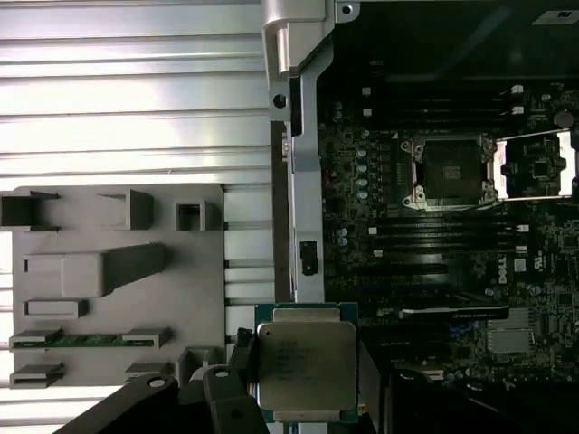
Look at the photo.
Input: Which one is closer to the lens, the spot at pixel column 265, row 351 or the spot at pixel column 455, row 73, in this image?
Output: spot at pixel column 265, row 351
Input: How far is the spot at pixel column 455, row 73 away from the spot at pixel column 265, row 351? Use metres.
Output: 0.325
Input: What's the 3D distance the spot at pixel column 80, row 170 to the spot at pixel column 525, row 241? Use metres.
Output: 0.459
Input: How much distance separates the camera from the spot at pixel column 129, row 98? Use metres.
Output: 0.374
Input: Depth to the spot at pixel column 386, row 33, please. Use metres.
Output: 0.266
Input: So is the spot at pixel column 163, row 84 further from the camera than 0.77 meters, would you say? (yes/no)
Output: no
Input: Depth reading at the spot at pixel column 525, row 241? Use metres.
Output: 0.352
